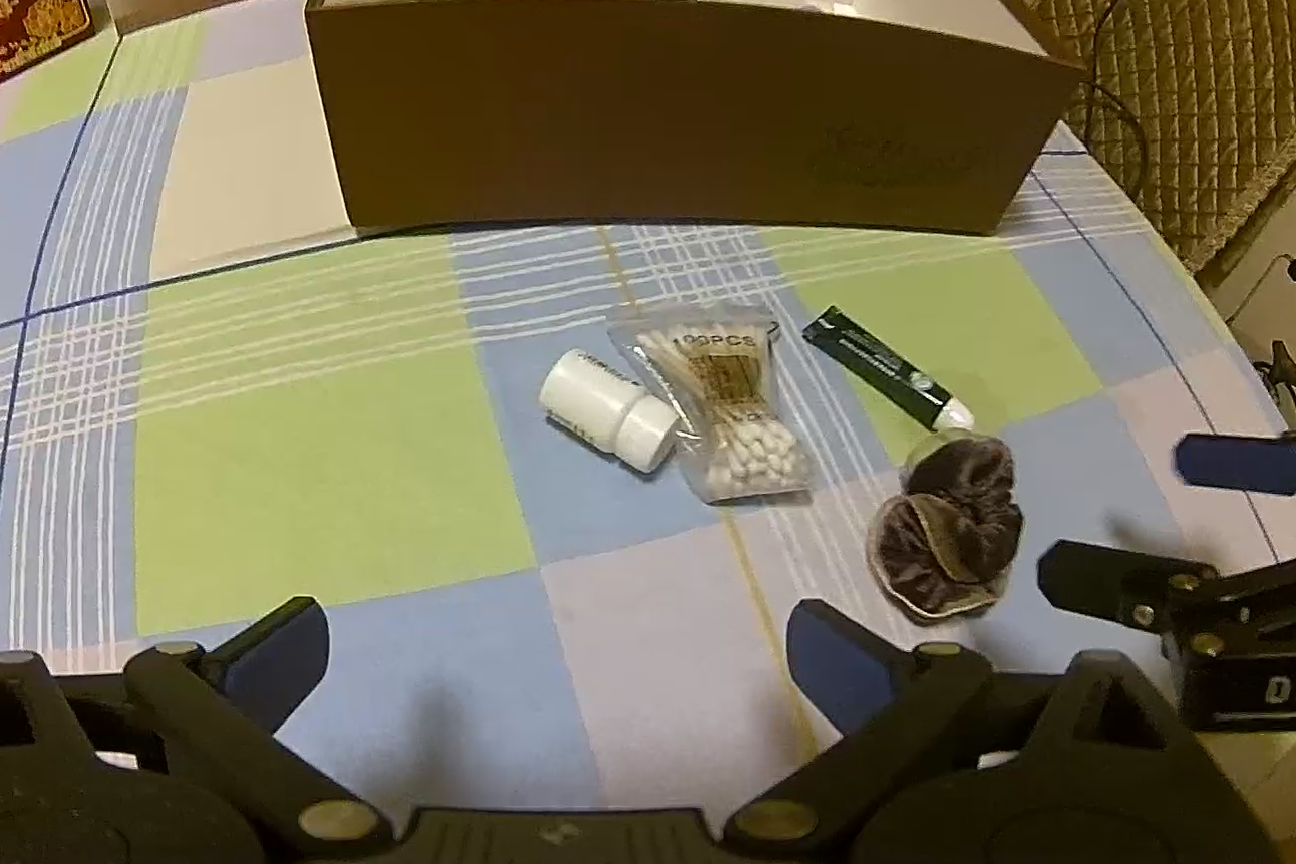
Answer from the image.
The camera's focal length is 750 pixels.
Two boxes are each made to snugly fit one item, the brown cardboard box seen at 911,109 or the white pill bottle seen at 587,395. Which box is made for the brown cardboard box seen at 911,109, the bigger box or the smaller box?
the bigger box
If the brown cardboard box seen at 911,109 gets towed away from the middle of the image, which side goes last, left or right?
left
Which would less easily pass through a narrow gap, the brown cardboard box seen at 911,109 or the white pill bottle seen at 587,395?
the brown cardboard box
